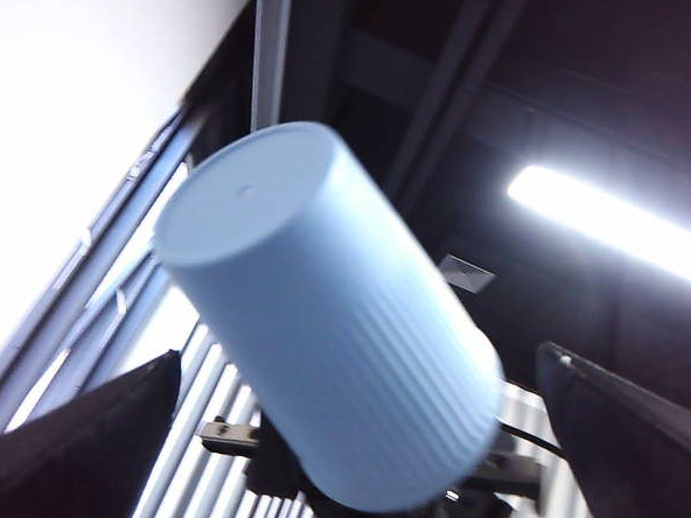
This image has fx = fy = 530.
**Which one is farther, camera-wise: point (119, 457) or point (371, 369)?**
point (371, 369)

**Which one is farther, camera-wise: point (305, 456) or point (383, 322)?**
point (305, 456)

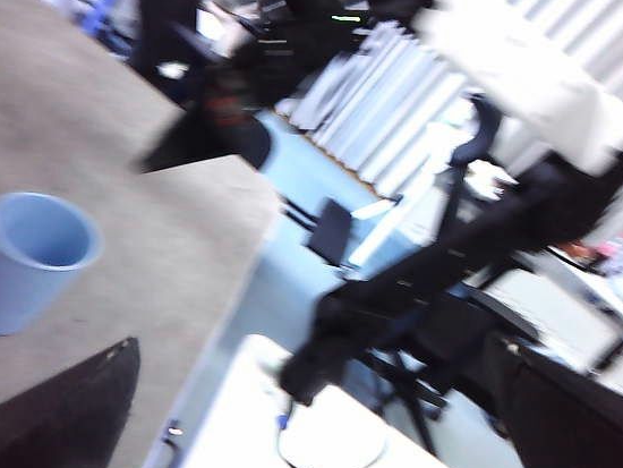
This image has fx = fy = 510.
**Which one is farther, camera-wise: point (141, 120) or point (559, 418)?**
point (141, 120)

**Which one is farther, camera-wise: point (547, 369) or point (215, 136)?**
point (215, 136)

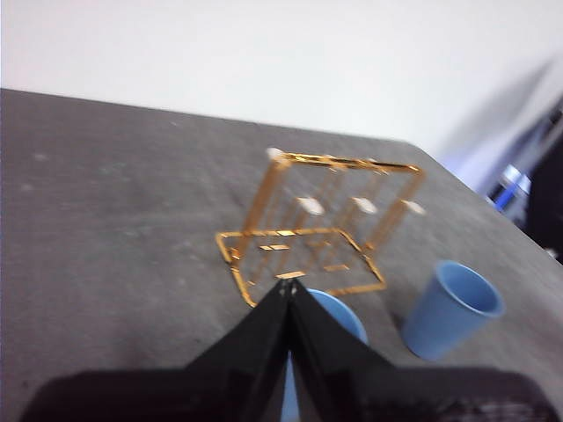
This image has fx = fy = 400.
**Which one is farther, camera-wise: point (438, 185) or point (281, 207)?**
point (438, 185)

**Which one is farther, camera-wise: point (43, 189) or point (117, 130)?**
point (117, 130)

